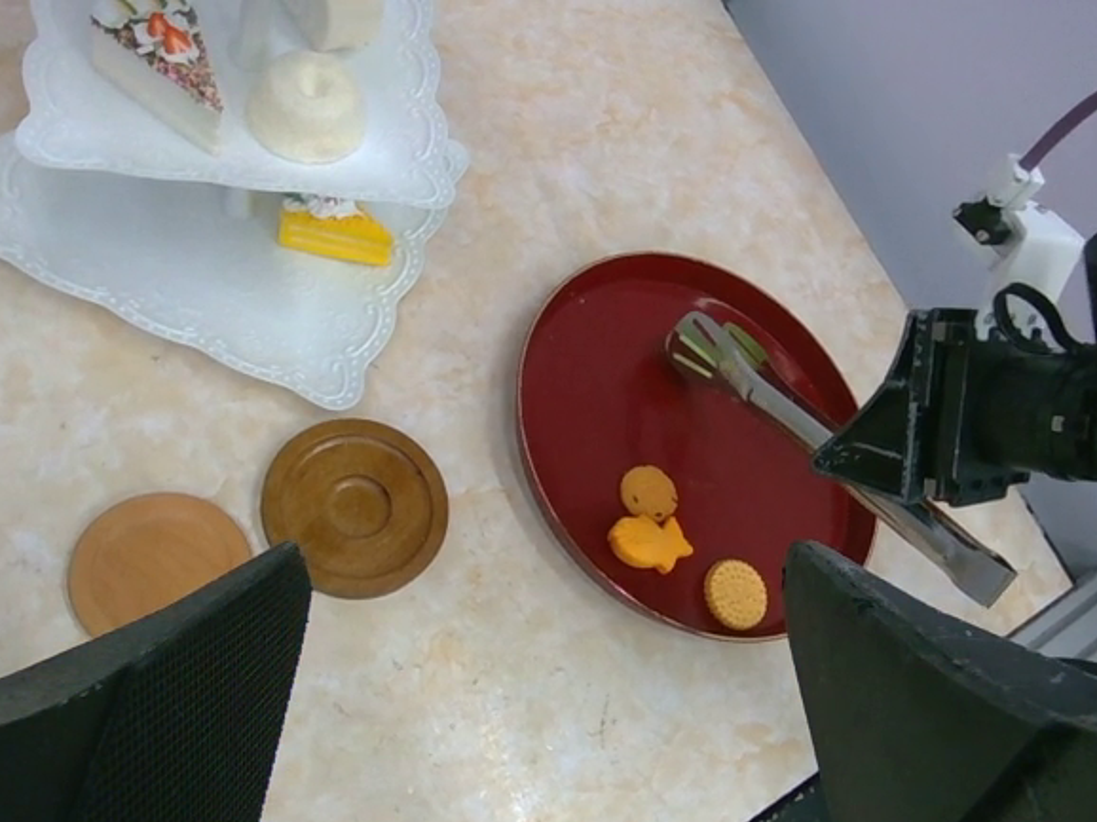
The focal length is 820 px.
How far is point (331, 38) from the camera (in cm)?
43.3
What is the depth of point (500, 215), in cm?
62.6
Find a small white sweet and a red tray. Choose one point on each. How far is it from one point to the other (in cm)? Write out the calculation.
Small white sweet: at (304, 105), depth ≈ 40.0 cm
Red tray: at (612, 416), depth ≈ 58.9 cm
Offset in the image plane ≈ 21.9 cm
Depth offset = 58.9 - 40.0 = 18.9 cm
Distance = √(offset in the image plane² + depth offset²) = √(21.9² + 18.9²) = 28.9 cm
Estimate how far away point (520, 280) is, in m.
0.610
